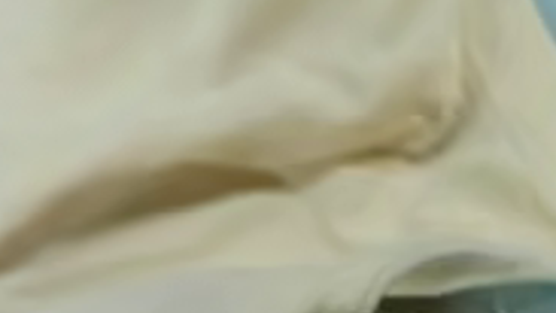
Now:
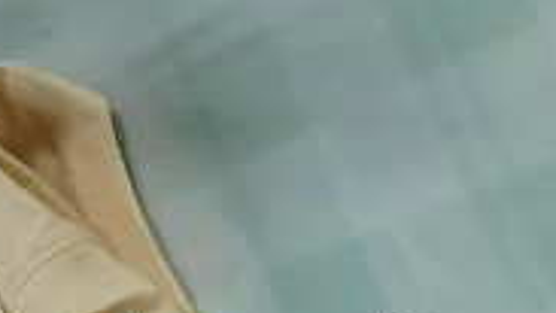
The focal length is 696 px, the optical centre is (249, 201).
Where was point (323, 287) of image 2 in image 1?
out of view
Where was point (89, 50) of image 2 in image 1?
out of view
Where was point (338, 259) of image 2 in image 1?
out of view
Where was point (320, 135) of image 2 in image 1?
out of view
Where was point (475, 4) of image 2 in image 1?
out of view
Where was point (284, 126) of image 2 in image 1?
out of view
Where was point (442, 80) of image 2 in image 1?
out of view
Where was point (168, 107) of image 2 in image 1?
out of view
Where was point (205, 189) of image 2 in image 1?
out of view
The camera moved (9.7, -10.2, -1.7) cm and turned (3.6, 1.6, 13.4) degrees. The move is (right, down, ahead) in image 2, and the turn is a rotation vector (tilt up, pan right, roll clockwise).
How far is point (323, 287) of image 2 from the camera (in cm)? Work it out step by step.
Match in image 1: out of view, so can't triangulate
Depth: about 24.9 cm
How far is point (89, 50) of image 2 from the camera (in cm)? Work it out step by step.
Match in image 1: out of view, so can't triangulate
Depth: about 28.3 cm
